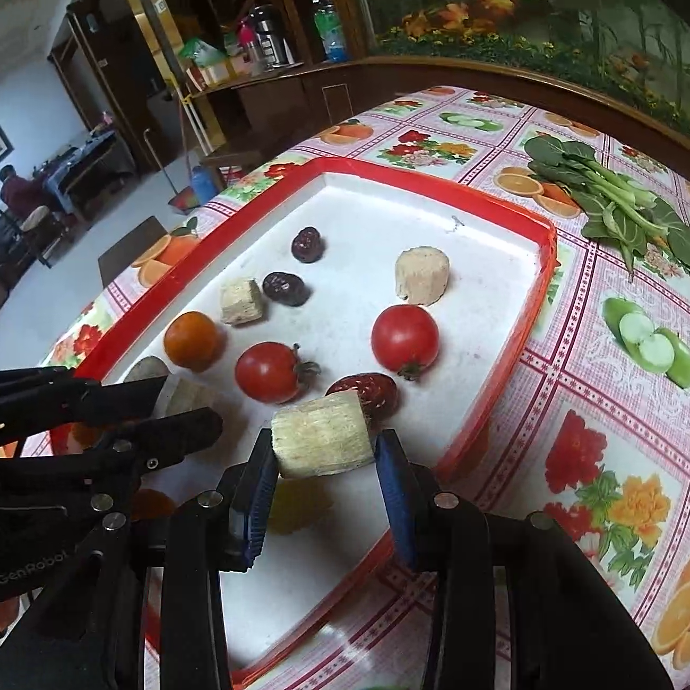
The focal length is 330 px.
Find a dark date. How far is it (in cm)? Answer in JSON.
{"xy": [378, 391], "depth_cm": 13.8}
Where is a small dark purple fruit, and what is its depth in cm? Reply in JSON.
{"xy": [307, 248], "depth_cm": 20.2}
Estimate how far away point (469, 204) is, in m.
0.19
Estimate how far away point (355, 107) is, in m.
1.07
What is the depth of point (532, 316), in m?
0.12
